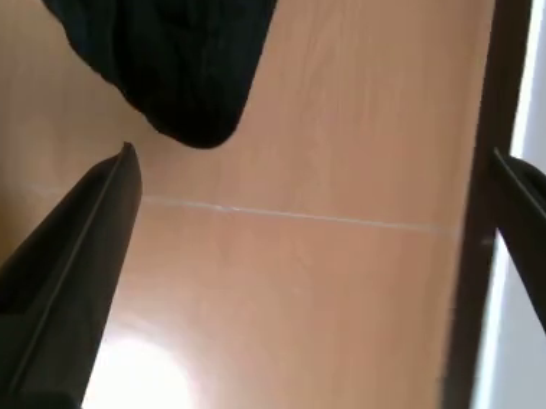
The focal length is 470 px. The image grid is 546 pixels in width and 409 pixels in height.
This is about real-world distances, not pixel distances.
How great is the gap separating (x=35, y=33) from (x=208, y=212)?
13.71 inches

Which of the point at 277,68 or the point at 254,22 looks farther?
the point at 277,68

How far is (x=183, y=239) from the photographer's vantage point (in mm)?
718

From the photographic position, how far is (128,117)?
0.672 m

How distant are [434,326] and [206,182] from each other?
0.481m

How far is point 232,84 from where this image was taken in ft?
1.183

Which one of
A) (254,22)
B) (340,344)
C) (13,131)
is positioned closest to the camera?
(254,22)

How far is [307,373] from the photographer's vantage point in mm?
790

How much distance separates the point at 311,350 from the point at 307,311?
68mm

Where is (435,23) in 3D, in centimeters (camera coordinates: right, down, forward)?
(27.4, -30.3, 76.5)

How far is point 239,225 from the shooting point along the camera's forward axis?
0.734m

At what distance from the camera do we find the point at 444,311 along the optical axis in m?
0.839

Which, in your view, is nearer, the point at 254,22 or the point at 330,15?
the point at 254,22

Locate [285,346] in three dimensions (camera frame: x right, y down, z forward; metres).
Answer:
(0.023, 0.234, 0.776)

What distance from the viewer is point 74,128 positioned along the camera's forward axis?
661mm

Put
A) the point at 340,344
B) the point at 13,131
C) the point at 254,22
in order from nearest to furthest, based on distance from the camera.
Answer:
1. the point at 254,22
2. the point at 13,131
3. the point at 340,344

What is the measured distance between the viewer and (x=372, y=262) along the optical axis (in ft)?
2.607

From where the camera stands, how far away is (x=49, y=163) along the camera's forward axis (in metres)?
0.661

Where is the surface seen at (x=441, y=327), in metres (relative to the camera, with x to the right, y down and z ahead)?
(0.305, 0.222, 0.841)

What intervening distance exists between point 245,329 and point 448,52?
573 mm

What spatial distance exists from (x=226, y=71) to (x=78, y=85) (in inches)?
15.29

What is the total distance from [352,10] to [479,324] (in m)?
0.554

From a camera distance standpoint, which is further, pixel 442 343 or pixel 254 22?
pixel 442 343
